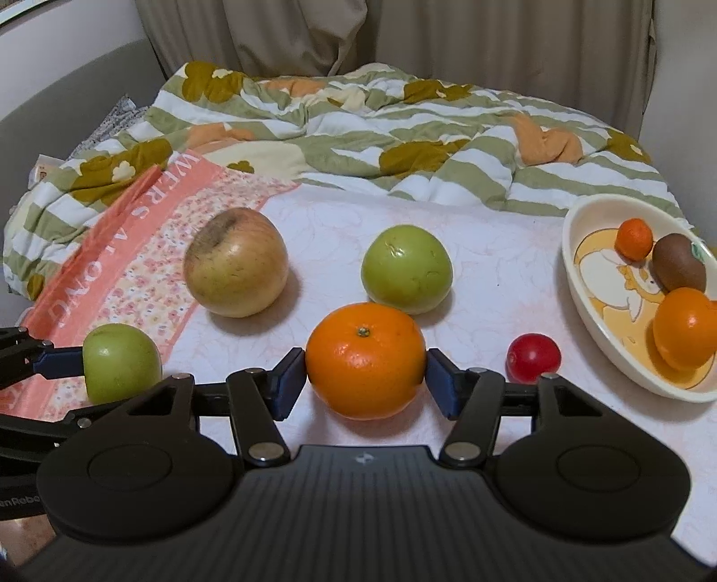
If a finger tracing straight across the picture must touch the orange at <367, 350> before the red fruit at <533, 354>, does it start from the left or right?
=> left
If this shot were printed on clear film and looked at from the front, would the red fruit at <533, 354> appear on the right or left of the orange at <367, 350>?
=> right
